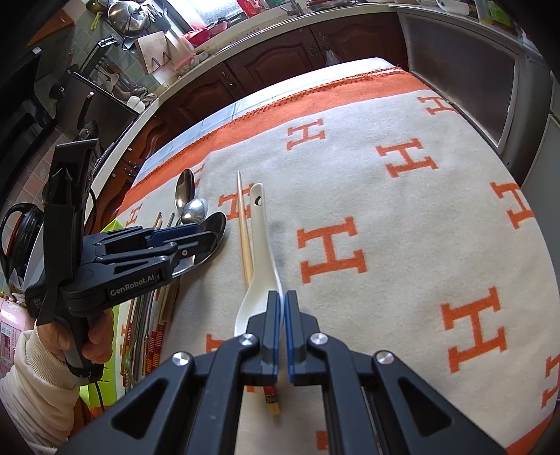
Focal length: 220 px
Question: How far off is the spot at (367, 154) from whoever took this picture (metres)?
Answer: 0.175

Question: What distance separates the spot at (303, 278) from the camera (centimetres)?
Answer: 14.9

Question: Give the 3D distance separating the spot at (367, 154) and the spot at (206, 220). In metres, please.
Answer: 0.171

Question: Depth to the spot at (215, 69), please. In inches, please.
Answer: 25.1

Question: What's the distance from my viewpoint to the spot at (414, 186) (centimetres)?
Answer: 14.1

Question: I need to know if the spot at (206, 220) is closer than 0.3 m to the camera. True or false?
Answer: True.

